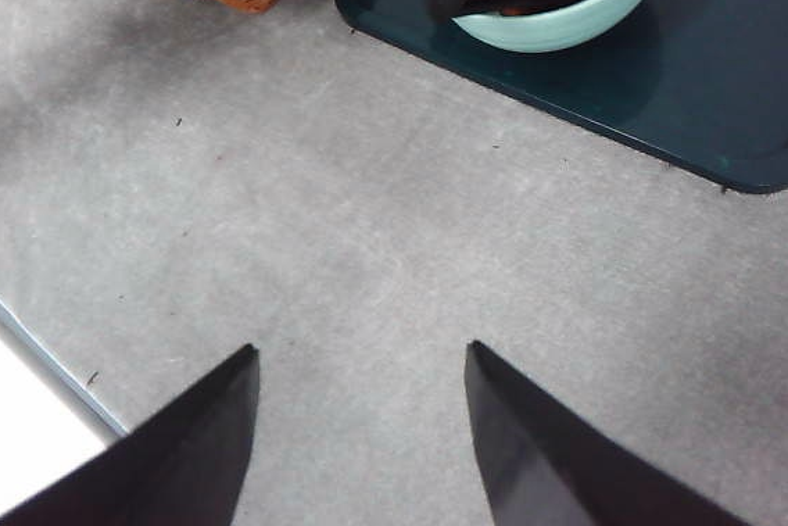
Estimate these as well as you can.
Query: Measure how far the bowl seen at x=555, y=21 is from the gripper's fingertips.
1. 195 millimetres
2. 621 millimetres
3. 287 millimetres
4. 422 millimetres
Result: 1. 195 millimetres
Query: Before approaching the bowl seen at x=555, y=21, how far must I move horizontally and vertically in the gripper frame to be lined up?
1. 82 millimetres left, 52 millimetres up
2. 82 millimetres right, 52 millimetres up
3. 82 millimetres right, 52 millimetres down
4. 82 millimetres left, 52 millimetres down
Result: 2. 82 millimetres right, 52 millimetres up
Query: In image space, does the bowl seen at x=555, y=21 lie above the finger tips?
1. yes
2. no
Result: 1. yes
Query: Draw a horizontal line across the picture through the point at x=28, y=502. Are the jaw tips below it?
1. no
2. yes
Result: 1. no
